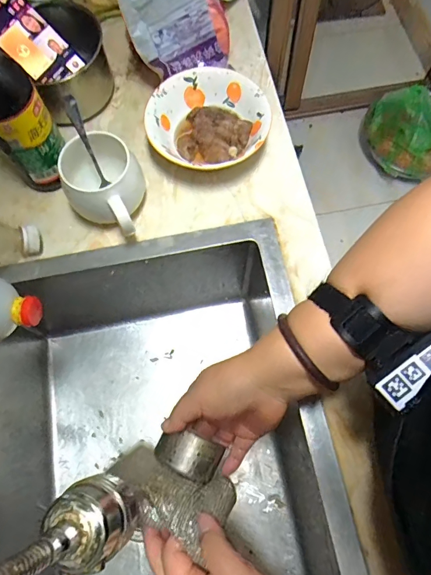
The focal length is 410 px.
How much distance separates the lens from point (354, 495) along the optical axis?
393 millimetres

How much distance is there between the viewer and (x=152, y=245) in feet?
1.607

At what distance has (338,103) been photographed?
142.4cm

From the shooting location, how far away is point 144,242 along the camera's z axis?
0.493 meters

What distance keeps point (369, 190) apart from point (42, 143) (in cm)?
115.6

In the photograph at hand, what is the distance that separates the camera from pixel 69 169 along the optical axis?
460 millimetres

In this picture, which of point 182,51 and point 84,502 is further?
point 182,51

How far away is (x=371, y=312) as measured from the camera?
30.8cm

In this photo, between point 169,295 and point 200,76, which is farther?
point 169,295

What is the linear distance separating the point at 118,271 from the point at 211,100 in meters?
0.253

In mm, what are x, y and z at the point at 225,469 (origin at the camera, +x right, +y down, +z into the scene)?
(10, 179, 401)

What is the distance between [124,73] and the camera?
22.68 inches

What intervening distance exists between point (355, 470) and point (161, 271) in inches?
12.48

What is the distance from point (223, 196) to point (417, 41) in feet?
4.678

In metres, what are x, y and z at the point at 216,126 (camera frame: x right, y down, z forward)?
(0.001, -0.204, 0.514)

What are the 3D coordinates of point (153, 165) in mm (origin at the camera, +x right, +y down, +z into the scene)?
(-81, -159, 528)

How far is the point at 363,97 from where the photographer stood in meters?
1.407

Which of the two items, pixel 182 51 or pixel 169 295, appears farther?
pixel 169 295

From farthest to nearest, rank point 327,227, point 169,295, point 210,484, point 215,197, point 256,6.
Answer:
point 327,227
point 256,6
point 169,295
point 215,197
point 210,484

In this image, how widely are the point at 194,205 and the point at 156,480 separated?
0.312 meters

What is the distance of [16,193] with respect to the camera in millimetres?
517

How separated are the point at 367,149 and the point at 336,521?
1211 mm

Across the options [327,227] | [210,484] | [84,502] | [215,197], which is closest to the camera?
[84,502]
